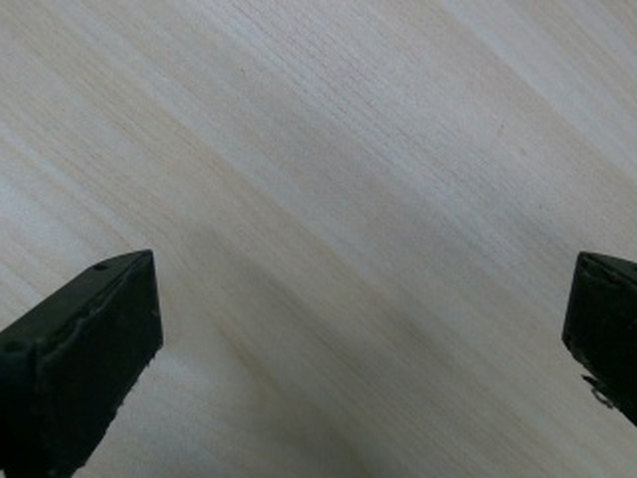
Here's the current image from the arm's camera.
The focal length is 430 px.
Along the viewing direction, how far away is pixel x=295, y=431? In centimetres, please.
It's roughly 12.6cm from the lens.
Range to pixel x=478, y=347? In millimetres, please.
Pixel x=478, y=347 sits about 133mm away.
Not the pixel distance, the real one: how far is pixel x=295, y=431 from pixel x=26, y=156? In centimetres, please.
Looks like 11.0cm.
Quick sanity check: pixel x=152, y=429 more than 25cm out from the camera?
no
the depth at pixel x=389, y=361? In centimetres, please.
The camera is 13.0cm from pixel x=389, y=361.
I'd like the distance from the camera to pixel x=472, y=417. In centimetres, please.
About 13.2cm from the camera.
